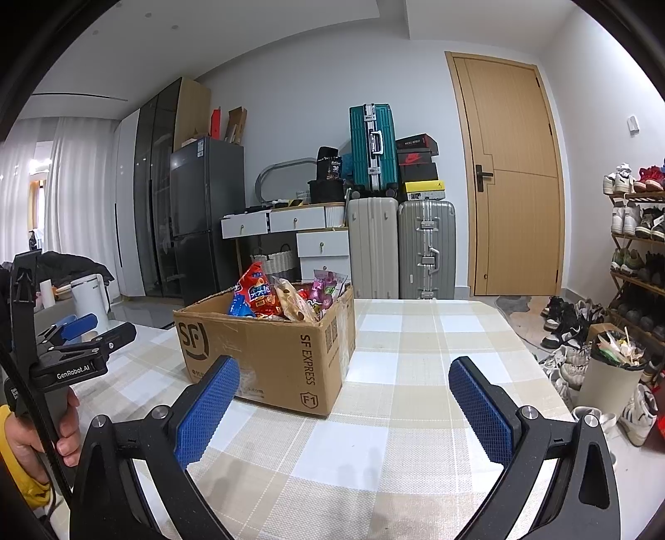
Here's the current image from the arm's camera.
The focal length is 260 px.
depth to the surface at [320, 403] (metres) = 0.25
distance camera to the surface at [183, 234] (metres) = 2.21
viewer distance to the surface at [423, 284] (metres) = 1.91
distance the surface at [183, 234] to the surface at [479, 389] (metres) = 2.80
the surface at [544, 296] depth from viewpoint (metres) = 2.15
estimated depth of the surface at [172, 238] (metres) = 2.28
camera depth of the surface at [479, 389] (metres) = 0.08
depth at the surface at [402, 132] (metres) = 2.12
